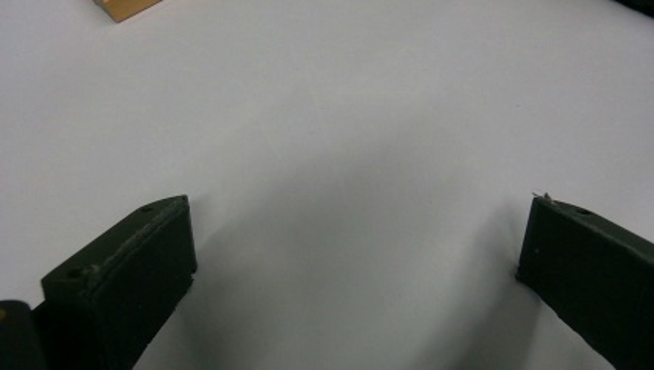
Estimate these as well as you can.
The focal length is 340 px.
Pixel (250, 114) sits 12.9 cm from the camera.
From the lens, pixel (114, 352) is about 5.8 cm away.
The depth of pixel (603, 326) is 6.5 cm.
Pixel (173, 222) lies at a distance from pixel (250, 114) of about 6.3 cm.
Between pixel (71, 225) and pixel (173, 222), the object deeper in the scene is pixel (71, 225).
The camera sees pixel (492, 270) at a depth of 10.4 cm.
